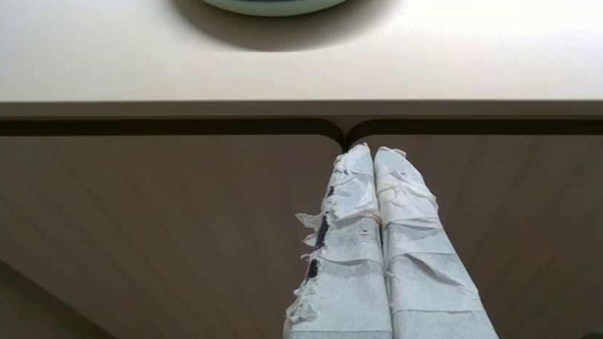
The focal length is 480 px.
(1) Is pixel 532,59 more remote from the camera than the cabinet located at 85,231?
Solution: nope
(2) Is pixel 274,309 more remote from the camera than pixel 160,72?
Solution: yep
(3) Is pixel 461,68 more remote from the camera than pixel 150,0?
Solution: nope
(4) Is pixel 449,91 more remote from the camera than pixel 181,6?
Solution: nope
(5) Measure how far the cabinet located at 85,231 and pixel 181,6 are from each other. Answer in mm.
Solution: 231mm
